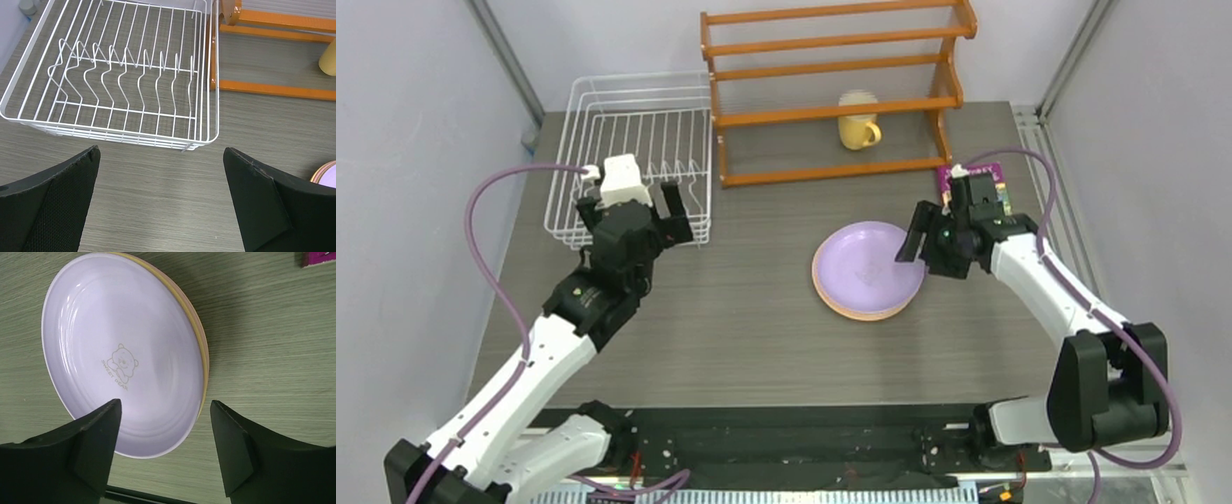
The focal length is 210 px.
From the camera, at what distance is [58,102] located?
40.5 cm

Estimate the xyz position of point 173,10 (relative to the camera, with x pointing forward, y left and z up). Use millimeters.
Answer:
(529, -13, 301)

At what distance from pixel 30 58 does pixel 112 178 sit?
1.067 feet

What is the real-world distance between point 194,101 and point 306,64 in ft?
0.997

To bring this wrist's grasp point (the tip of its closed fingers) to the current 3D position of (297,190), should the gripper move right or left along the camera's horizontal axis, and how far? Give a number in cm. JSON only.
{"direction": "right", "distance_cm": 4.8}

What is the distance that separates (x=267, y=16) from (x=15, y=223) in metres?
0.390

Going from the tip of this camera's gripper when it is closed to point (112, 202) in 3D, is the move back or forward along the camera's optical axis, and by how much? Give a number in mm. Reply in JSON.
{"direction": "forward", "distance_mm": 199}

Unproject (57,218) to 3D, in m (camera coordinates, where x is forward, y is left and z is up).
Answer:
(0.090, 0.049, -0.040)

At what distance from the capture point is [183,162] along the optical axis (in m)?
0.385

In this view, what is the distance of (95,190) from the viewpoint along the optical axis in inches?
13.91

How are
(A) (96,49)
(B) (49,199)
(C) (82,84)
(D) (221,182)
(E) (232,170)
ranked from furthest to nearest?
(A) (96,49)
(C) (82,84)
(D) (221,182)
(E) (232,170)
(B) (49,199)

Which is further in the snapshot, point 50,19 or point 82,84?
point 50,19

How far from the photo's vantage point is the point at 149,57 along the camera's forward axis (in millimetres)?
466

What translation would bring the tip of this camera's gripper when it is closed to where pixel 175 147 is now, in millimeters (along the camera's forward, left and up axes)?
(223, -16, -18)

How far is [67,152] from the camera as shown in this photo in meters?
0.374

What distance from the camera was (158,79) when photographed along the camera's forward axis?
0.448m

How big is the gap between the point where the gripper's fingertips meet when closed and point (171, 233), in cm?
24.5

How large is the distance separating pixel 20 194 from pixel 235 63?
492mm

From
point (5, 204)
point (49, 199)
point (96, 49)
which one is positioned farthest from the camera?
point (96, 49)

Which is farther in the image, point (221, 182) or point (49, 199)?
point (221, 182)

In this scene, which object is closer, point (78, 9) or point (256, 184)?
point (256, 184)

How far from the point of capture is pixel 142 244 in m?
0.328

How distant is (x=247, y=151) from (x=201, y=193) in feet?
0.411

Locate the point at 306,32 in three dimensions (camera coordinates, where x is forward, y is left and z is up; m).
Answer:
(0.509, -0.345, 0.237)

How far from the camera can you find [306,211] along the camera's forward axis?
0.065 m

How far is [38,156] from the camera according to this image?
36.7cm

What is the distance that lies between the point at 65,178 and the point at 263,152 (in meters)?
0.390
